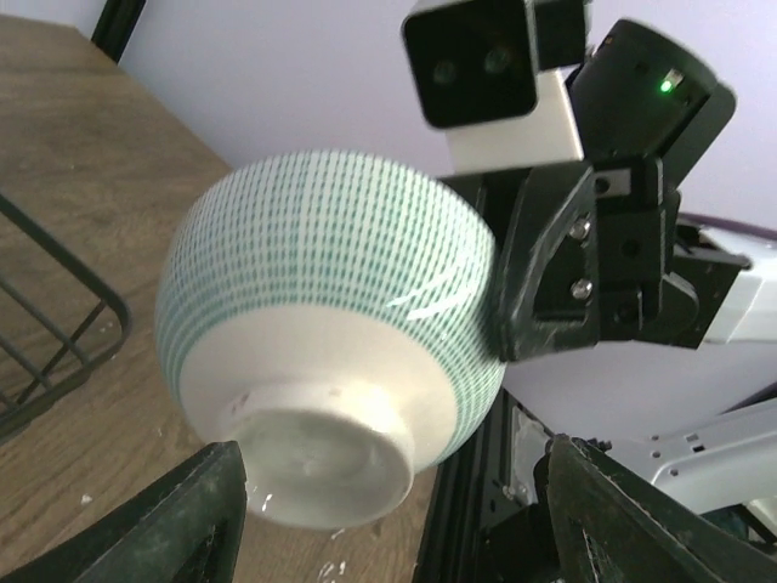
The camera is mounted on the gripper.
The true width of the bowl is 3.4 inches.
